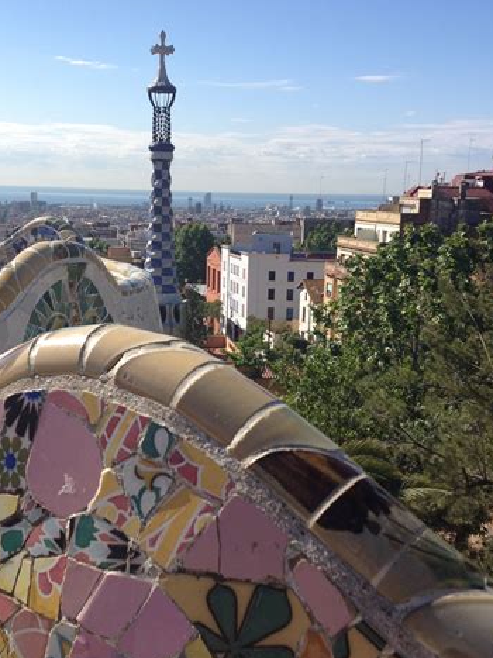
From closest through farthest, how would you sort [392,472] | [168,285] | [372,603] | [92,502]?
1. [372,603]
2. [92,502]
3. [392,472]
4. [168,285]

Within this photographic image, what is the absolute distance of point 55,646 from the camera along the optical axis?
82.7 inches

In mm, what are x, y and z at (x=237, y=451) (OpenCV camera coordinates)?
(-22, 292, 1825)

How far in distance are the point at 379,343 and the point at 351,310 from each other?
1.22 m

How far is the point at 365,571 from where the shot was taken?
1.67m

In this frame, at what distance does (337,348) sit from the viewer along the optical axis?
13.9 metres

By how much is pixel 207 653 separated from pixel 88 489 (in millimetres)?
528

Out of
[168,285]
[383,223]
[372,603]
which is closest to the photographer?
[372,603]

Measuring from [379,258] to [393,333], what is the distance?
2351mm

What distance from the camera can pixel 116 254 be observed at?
114 ft

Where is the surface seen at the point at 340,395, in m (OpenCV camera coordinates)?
(1.25, 0.89, 10.37)

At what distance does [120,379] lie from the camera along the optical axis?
201cm

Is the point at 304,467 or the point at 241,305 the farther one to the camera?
the point at 241,305

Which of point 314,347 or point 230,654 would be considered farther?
point 314,347

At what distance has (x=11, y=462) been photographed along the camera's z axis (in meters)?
2.21

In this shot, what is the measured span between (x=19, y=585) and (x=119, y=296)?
5.91m

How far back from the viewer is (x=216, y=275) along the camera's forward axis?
42.3 meters

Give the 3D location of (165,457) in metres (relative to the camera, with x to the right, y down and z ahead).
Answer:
(-0.20, 0.32, 1.91)

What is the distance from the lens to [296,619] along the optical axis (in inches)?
68.3

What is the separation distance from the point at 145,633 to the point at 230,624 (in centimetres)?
25

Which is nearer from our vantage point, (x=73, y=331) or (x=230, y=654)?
(x=230, y=654)

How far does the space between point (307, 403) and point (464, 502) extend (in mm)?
3733

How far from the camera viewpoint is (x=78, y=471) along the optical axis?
81.3 inches
